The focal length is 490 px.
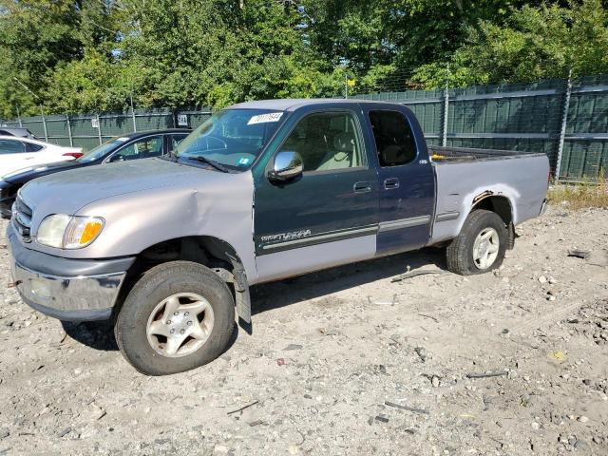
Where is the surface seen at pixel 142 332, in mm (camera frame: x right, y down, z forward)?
(-1089, 706, 3271)

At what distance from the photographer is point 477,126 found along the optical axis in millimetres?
12070

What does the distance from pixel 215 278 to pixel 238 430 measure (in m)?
1.09

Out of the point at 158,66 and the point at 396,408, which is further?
the point at 158,66

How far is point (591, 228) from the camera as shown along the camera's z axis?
7.12m

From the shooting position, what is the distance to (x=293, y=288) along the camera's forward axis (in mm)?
5125

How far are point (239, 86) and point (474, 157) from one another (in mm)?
13858

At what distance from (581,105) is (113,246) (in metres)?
10.3

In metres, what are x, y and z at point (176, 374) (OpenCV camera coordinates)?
(-0.91, 1.05, 3.47)

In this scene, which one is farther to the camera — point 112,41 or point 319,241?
point 112,41

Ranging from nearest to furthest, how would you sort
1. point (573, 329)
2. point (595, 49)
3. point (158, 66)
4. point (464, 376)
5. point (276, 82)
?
point (464, 376) < point (573, 329) < point (595, 49) < point (276, 82) < point (158, 66)

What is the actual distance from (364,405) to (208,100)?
1750 centimetres

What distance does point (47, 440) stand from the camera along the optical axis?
2822mm

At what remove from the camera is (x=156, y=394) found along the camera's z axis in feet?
10.7

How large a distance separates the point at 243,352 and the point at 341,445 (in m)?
1.27

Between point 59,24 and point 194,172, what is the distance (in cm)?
3381

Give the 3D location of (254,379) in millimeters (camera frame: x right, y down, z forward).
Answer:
(-353, 1072, 3443)

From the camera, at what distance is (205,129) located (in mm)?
4586

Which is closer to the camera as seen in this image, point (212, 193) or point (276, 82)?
point (212, 193)

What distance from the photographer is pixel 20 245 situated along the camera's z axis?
3479mm

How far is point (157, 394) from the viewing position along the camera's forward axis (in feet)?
10.7

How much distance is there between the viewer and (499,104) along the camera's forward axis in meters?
11.6

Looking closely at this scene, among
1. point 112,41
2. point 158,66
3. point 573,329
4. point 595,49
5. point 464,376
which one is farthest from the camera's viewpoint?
point 112,41
